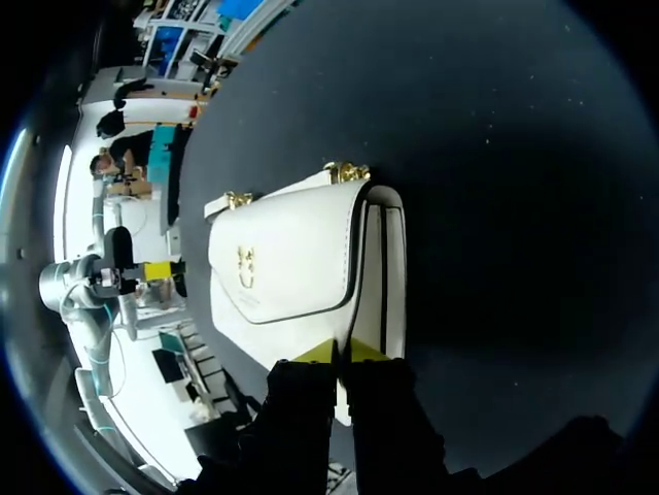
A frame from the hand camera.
Need depth of the surface at (208, 172) from the camera. 36.0 cm
The surface at (486, 153) and the surface at (344, 253): distance? 9.2 cm
What's the distance to the surface at (485, 371) from the camera position? 9.6 cm
how far the surface at (208, 172) from the surface at (485, 371) 50.2 cm
In this picture, how far from the camera is the surface at (486, 153)? 8.6 cm
Farther one, the surface at (438, 204) or the surface at (344, 253)? the surface at (438, 204)
